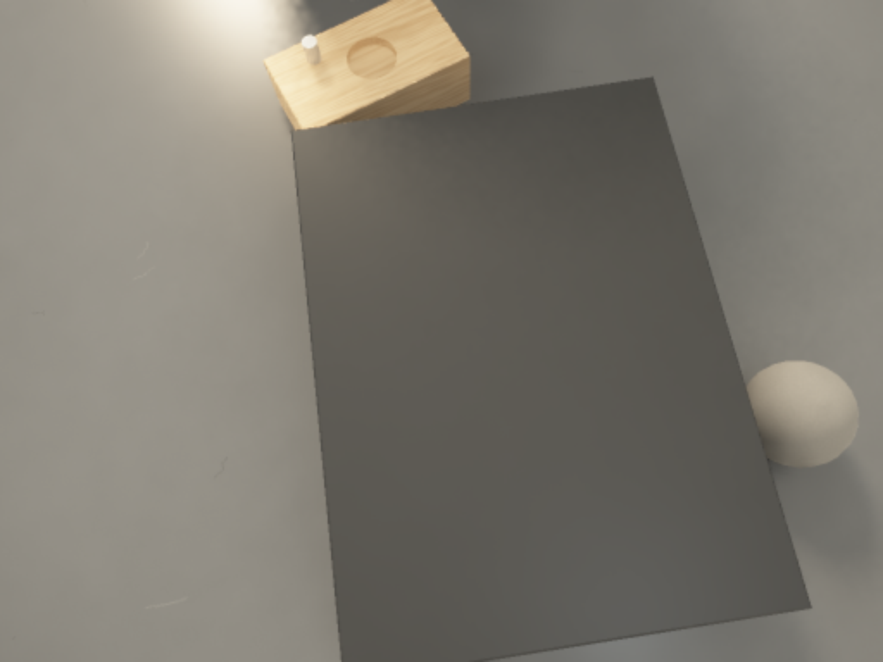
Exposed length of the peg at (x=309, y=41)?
1 centimetre.
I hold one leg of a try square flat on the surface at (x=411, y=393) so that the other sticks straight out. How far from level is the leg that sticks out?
90 deg.
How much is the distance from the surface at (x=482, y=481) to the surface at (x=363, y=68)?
19 centimetres.
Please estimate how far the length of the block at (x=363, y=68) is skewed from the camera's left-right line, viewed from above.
29 deg.
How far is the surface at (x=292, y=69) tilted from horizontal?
0 deg.
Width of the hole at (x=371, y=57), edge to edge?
2 centimetres.
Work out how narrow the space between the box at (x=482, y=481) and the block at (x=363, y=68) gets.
1 centimetre.
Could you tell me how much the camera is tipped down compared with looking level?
72 deg.
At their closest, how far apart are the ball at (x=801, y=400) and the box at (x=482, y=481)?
1 centimetre.
